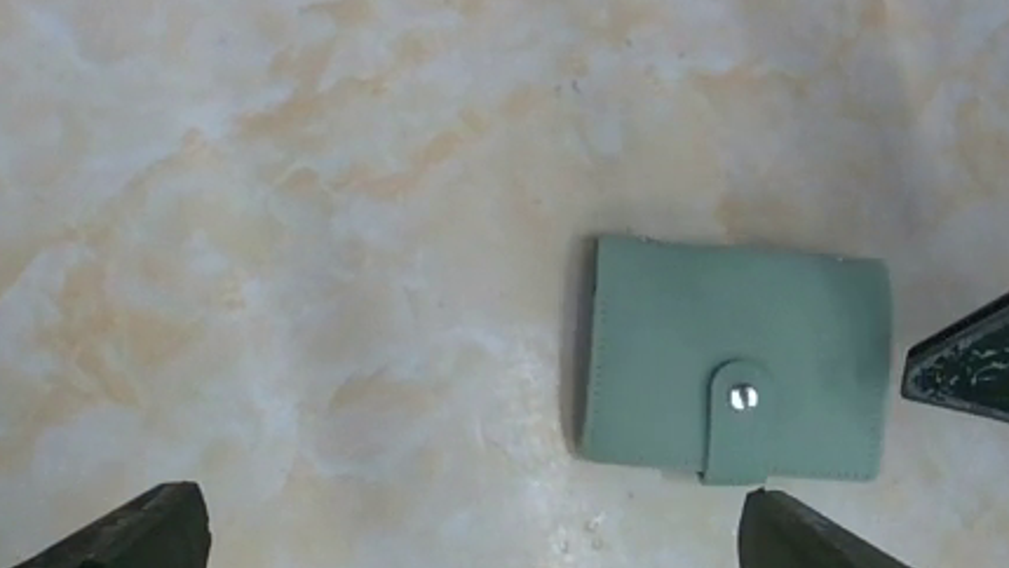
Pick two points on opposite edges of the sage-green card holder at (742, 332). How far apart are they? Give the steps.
Physical span ≈ 8.3 cm
Opposite edges: (729, 483), (748, 247)
Span in pixels = sqrt((748 - 729)^2 + (483 - 247)^2) = 237 px
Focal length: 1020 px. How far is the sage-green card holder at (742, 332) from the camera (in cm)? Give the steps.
Depth = focal length * physical span / span in pixels = 1020 * 8.3 / 237 = 35.7 cm
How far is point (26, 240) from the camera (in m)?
0.303
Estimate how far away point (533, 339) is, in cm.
35.1
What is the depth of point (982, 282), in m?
0.413
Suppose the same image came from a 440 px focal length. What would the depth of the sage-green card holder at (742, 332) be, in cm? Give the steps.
Depth = focal length * physical span / span in pixels = 440 * 8.3 / 237 = 15.4 cm
